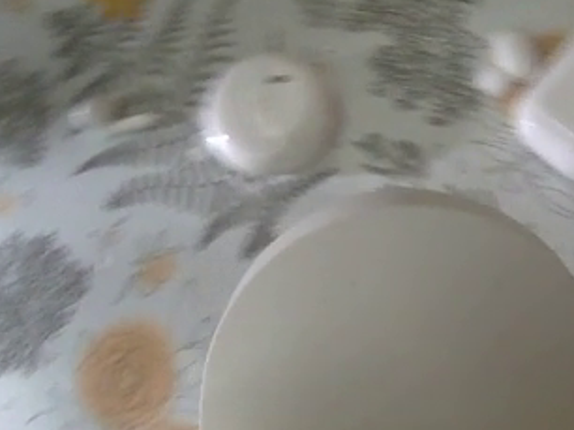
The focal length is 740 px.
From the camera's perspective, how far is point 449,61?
11.22 inches

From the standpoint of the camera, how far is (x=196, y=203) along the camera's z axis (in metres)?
0.298

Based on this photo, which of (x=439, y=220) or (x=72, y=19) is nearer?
(x=439, y=220)

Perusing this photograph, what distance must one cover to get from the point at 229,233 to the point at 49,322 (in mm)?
79

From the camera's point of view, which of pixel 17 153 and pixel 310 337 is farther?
pixel 17 153

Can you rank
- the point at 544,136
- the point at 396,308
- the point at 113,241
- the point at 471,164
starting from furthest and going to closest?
the point at 113,241 → the point at 471,164 → the point at 544,136 → the point at 396,308

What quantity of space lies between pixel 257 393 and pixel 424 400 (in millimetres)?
15

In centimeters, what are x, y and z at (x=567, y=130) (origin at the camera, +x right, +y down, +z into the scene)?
(9.6, -2.9, 24.2)

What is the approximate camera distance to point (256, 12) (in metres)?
0.319

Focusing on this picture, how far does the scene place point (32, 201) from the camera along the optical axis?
32.1 centimetres

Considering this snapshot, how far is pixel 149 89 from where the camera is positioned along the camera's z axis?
12.67 inches

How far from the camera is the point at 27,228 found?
317 mm

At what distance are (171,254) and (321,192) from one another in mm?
63

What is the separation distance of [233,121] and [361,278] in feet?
0.727

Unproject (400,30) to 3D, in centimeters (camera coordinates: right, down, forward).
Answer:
(4.6, -7.4, 29.6)

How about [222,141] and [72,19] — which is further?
[72,19]

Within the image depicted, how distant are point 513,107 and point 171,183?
0.453 ft

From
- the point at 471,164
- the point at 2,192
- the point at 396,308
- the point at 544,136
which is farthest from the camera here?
the point at 2,192

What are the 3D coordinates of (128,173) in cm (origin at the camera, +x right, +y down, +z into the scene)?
(-6.3, -1.7, 31.2)

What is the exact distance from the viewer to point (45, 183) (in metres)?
0.322

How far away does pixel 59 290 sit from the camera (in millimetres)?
304

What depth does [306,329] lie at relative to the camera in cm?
6.5
